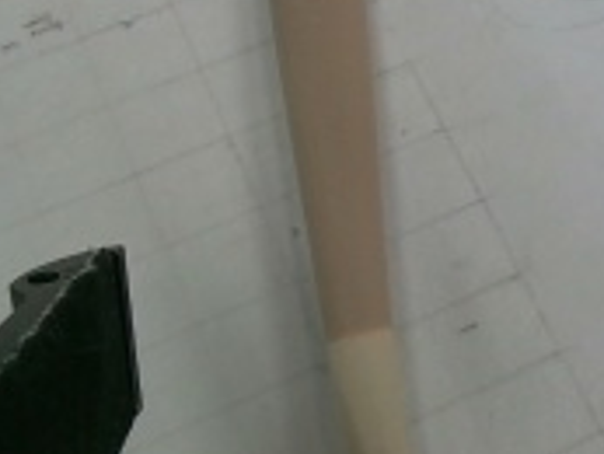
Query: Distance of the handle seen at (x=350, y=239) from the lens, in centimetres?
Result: 16.5 centimetres
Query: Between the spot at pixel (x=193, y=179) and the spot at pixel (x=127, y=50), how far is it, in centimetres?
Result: 3.7 centimetres
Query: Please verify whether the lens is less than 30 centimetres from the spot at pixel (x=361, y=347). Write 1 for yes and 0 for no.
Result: 1
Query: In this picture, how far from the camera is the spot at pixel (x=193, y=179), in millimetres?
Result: 176 millimetres
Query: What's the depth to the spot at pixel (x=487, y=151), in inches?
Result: 7.0 inches
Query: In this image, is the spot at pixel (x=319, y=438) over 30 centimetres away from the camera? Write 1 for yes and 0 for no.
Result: 0
